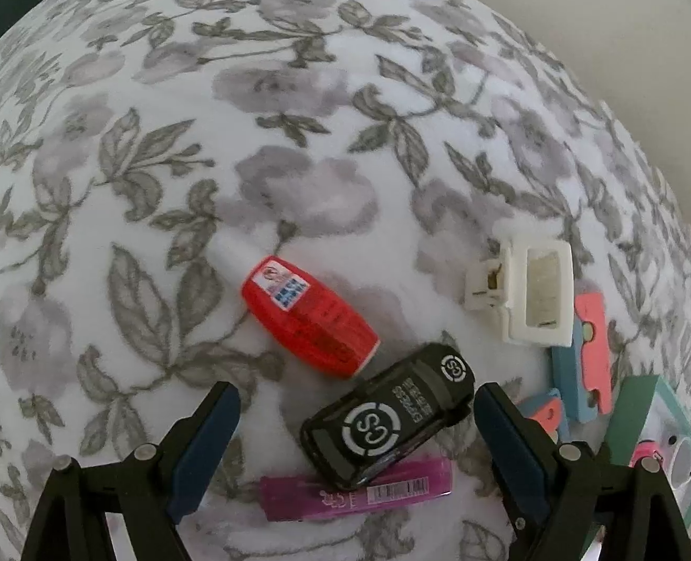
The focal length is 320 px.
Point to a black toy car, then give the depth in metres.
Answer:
(388, 421), 0.098 metres

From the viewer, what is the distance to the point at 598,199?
181 mm

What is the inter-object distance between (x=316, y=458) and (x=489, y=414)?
0.061 m

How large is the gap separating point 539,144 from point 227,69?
8.26 inches

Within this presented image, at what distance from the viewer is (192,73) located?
15.1cm

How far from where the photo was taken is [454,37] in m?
0.201

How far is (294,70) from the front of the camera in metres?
0.161

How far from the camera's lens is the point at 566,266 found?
128 millimetres

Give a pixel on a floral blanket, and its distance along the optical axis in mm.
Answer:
(251,148), 144 mm

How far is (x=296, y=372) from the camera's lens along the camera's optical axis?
12.5cm

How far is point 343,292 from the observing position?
13.6 centimetres

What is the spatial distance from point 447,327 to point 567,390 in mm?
76

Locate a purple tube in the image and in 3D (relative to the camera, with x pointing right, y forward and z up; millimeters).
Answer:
(358,496), at (5, 107, -85)

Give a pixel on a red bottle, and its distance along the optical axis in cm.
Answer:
(310, 321), 11.2 cm

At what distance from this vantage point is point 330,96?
16.0 centimetres

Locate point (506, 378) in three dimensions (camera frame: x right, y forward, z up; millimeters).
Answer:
(79, 140, -48)

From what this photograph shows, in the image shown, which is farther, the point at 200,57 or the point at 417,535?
the point at 200,57

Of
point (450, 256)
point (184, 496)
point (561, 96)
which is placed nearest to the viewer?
point (184, 496)

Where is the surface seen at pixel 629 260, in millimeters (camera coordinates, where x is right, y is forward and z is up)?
(219, 177, 20)

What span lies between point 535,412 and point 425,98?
18.3 cm

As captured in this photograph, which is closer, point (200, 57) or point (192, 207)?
point (192, 207)
